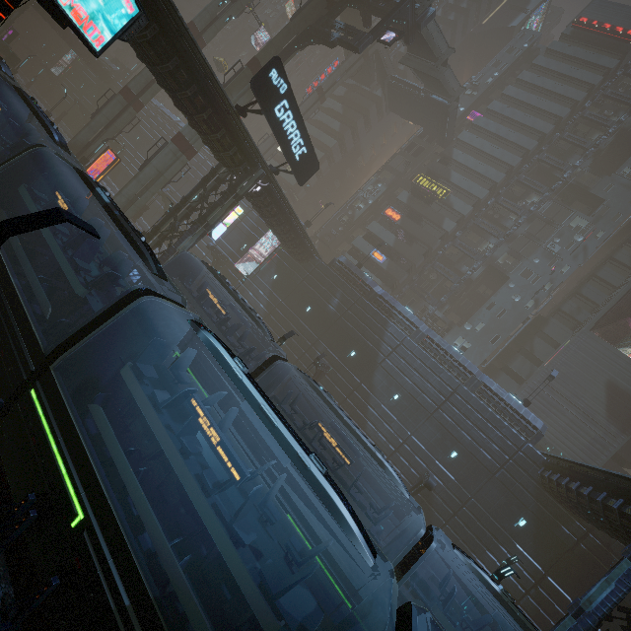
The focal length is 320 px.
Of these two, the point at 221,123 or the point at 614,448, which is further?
the point at 614,448

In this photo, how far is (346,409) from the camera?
2858 cm

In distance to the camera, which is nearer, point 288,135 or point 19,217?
point 19,217

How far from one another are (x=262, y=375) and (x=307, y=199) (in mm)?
50167

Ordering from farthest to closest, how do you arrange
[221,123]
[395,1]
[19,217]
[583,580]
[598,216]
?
[598,216]
[395,1]
[583,580]
[221,123]
[19,217]

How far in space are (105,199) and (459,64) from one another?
3035 inches

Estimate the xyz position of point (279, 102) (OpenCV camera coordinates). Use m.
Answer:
(-1.94, -11.50, 17.00)

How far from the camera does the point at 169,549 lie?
18.0ft

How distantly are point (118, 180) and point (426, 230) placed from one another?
4591 cm

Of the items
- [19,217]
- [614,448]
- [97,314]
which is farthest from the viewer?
[614,448]

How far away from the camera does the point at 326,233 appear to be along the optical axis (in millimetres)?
47625

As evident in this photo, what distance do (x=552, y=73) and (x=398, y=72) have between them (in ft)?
75.2

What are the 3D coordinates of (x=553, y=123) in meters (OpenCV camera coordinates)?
(31.13, -25.07, 41.25)

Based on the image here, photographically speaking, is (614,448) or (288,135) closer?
(288,135)

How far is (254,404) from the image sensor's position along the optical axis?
22.0 feet

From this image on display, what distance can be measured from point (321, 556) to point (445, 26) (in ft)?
245

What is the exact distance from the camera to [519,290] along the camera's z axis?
3916 centimetres

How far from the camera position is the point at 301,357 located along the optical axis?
31.2 meters

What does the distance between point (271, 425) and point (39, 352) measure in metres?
5.89

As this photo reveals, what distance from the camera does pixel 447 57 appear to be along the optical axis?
32844 millimetres

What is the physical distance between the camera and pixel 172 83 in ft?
51.1

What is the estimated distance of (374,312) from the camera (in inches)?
1200

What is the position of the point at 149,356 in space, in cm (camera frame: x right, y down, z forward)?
(-392, 97, 745)
